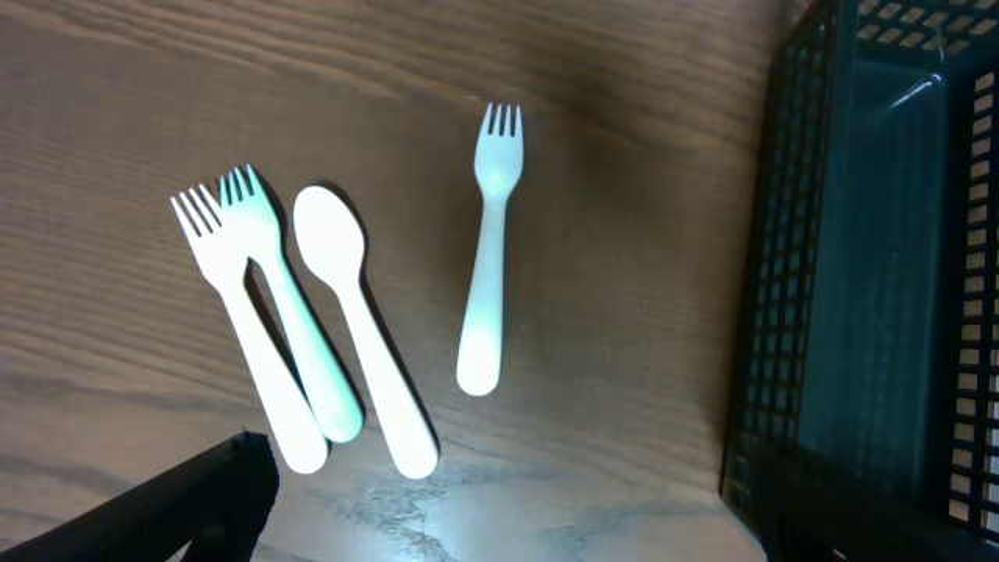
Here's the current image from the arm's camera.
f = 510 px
Query: Along the line the hand is pointing, how far ahead of the fingertips does the black basket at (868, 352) lie? Reply in plain English.
Result: Ignoring sideways offset, the black basket is ahead of the fingertips along the tool axis by 15.5 cm.
Query: Does the end effector need a leftward or rightward shift to align with the black basket? Reply in plain English.
Result: To center on the black basket, the arm must translate right.
Query: How much up or down, in end-effector terms, separates the jaws' aim from the white fork at (501, 135)? Reply in plain English.
Result: In the tool frame, the up-or-down offset from the tool line to the white fork at (501, 135) is 2.2 cm up.
Query: How far in front of the end effector tip, along its axis, is the white fork at (501, 135)? Reply in plain English.
Result: Projected onto the approach axis, the distance from the fingertips to the white fork at (501, 135) comes to 21.6 cm.
